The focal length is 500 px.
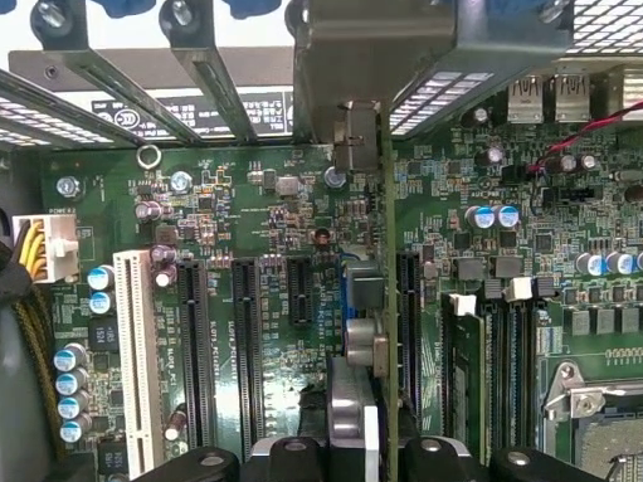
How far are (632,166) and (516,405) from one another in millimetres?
108

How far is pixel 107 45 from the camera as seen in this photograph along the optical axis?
84 mm

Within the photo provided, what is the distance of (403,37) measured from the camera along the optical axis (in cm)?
8.5

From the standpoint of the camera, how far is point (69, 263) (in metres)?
0.180

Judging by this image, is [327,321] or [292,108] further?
[327,321]

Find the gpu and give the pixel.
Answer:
(359,324)

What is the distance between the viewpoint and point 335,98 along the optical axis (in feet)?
0.398

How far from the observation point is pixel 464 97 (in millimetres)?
122

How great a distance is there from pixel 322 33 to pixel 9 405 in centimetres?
16.7

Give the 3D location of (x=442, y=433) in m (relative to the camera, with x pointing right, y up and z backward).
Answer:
(0.049, -0.078, -0.198)

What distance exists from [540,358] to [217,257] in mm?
137

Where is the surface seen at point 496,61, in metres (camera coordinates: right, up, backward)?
(0.032, 0.033, -0.091)

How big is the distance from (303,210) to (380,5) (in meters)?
0.114

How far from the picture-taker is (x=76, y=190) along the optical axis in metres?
0.186

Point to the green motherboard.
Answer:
(266, 209)

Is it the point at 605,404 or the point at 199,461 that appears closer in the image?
the point at 199,461

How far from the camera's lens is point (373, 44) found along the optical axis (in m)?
0.087

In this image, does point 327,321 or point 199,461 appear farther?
point 327,321

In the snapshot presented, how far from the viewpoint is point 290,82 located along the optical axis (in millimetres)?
111
